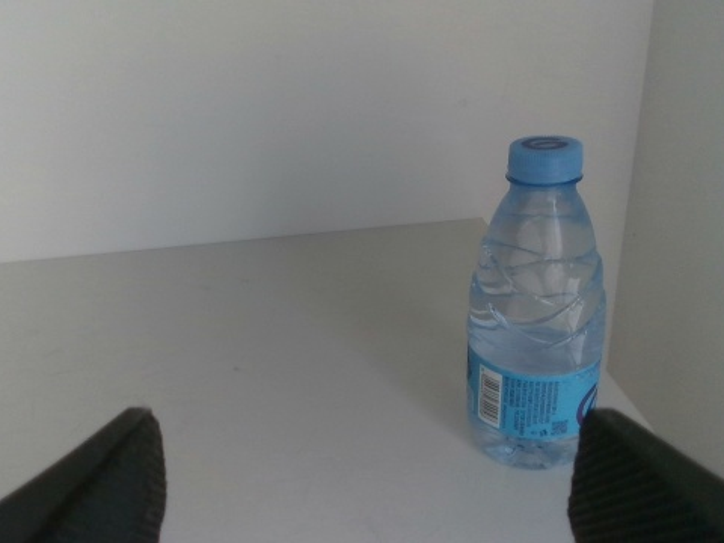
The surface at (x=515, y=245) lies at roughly 0.319 m from the camera.
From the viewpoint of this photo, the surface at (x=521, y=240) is 0.317 m away.
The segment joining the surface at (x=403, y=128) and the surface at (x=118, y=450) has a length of 0.548 m.
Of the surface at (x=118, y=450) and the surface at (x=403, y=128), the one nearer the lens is the surface at (x=118, y=450).
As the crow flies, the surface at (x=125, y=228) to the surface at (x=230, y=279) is 0.129 m.
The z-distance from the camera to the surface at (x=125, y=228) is 0.623 m.
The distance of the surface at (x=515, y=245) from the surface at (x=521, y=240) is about 0.003 m.
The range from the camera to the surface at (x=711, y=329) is 0.572 m.
